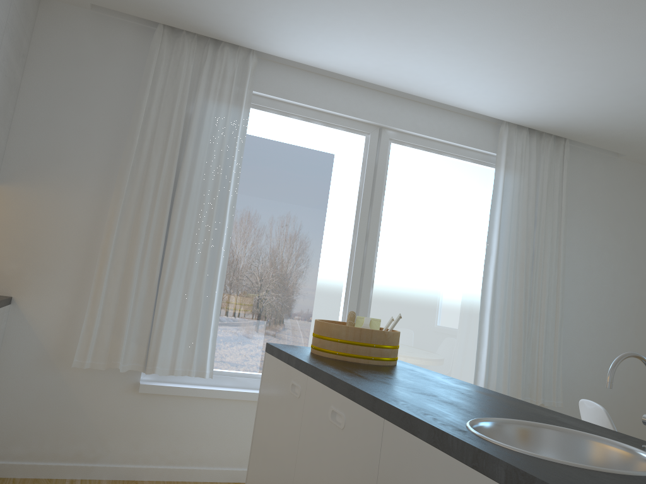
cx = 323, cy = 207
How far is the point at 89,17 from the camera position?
3.40 m

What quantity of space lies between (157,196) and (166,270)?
0.45m

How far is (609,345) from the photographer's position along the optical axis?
4564 millimetres

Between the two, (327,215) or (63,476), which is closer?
(63,476)

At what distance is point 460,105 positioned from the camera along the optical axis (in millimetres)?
4109

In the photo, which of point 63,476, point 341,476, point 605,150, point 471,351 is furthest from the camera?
point 605,150

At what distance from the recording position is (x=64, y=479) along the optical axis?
3087mm

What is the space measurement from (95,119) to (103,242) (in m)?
0.75

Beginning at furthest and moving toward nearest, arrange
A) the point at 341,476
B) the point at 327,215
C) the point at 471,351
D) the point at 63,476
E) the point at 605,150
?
the point at 605,150
the point at 471,351
the point at 327,215
the point at 63,476
the point at 341,476

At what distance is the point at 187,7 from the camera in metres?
3.20

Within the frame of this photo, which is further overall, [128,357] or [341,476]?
[128,357]

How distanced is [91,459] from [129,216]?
4.57 ft

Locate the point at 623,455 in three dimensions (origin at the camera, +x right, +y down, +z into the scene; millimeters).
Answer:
(685, 567, 1272)

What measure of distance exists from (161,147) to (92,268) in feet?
2.71

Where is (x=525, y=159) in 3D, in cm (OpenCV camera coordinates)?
(159, -37, 437)

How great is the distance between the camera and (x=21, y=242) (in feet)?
10.3

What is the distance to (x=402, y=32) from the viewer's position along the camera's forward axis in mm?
3136

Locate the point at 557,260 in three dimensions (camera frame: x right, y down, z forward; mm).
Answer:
(1849, 424, 4393)

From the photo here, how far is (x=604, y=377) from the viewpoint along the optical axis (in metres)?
4.51

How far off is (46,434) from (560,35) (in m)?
3.53

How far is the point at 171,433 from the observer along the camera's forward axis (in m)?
3.32

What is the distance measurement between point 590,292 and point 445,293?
1.32 metres

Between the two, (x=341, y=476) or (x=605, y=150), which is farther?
(x=605, y=150)
